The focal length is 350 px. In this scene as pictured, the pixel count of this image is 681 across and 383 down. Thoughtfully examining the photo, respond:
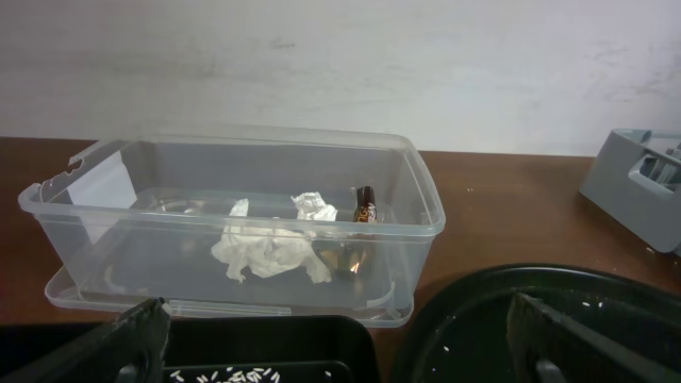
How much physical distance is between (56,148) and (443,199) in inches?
23.82

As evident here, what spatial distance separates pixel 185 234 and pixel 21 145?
1.672 feet

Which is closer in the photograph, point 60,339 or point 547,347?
point 547,347

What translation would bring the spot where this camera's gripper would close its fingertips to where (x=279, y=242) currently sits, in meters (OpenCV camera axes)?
(-0.044, 0.002, 0.156)

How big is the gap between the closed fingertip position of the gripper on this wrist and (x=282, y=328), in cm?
17.3

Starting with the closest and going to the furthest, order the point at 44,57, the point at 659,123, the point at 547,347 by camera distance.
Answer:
the point at 547,347 → the point at 44,57 → the point at 659,123

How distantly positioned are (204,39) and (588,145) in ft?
2.35

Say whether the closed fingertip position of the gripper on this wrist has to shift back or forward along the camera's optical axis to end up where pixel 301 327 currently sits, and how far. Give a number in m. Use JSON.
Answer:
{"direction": "forward", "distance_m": 0.157}

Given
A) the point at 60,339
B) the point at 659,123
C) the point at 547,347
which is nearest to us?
the point at 547,347

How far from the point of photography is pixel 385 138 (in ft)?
1.32

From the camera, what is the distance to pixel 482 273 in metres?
0.33

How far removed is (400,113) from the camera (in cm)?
60.3

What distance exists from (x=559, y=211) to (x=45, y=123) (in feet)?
2.67

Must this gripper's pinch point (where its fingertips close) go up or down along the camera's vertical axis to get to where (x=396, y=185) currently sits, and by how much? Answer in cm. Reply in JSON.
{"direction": "up", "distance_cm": 4.2}

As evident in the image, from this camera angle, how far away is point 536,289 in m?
0.34

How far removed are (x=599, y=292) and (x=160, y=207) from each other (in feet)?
1.60

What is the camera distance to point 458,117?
0.62m

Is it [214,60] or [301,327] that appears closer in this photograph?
[301,327]

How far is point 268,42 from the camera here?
0.53 m

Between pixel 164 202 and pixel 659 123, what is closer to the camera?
pixel 164 202

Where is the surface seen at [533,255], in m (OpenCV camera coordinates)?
(0.222, 0.073, 0.395)

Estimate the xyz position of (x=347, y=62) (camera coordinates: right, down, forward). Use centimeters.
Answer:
(1.0, -20.9, 55.5)

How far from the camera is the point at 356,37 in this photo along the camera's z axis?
538 mm

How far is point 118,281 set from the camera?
28.9cm

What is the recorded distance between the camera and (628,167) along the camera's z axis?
46.5 centimetres

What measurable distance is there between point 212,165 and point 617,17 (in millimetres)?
668

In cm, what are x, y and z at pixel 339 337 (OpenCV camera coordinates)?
(-0.1, 10.9, 25.8)
